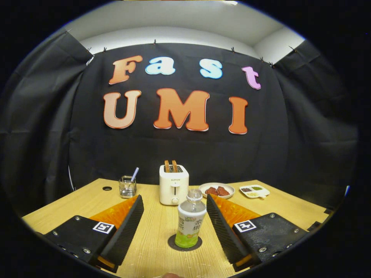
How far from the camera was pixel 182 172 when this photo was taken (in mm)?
531

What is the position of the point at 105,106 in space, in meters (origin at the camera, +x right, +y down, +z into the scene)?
(-0.584, -0.287, 0.776)

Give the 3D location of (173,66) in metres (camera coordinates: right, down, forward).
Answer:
(-0.085, -0.674, 0.864)

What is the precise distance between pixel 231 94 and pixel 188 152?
0.61 m

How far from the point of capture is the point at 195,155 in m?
0.83

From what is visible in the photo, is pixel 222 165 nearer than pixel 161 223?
No

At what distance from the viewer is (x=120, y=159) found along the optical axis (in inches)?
30.71

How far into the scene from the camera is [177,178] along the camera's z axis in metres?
0.48

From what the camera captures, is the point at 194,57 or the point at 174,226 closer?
the point at 174,226

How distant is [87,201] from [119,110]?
2.288 ft

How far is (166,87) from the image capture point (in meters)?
0.83

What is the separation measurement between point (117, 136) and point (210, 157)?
2.159ft

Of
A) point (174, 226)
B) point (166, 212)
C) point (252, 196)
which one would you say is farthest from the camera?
point (252, 196)

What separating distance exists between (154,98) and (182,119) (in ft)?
0.85

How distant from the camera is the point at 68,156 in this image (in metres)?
0.65

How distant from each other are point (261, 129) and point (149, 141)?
887 mm

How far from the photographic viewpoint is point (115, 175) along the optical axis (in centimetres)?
77.0

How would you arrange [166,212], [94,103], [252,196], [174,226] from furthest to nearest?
[94,103] → [252,196] → [166,212] → [174,226]

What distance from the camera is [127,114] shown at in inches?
31.23

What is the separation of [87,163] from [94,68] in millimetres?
984

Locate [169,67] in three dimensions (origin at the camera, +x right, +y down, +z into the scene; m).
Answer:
(-0.115, -0.658, 0.859)

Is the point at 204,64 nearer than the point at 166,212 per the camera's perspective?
No

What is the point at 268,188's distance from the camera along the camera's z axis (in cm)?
60.3
